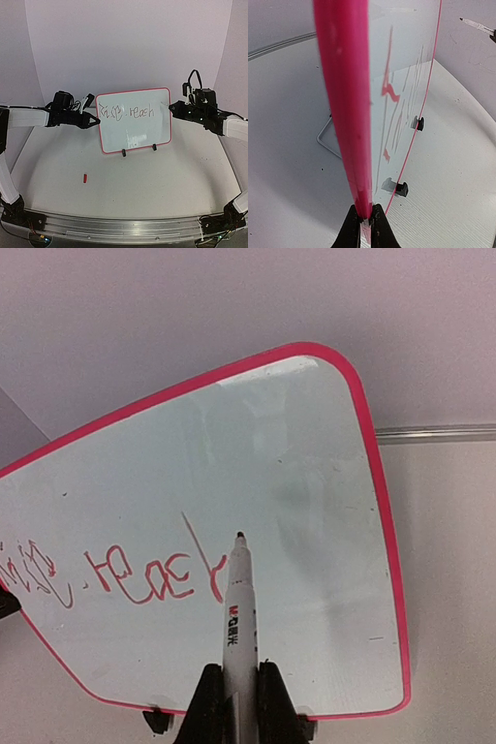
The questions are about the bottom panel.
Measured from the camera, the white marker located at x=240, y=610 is 10.7 centimetres away.
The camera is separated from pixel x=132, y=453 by 18.5 centimetres.
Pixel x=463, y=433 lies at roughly 41.2 centimetres from the camera.
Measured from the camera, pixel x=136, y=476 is 19.2 centimetres away.
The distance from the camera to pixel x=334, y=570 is 18.9 centimetres.
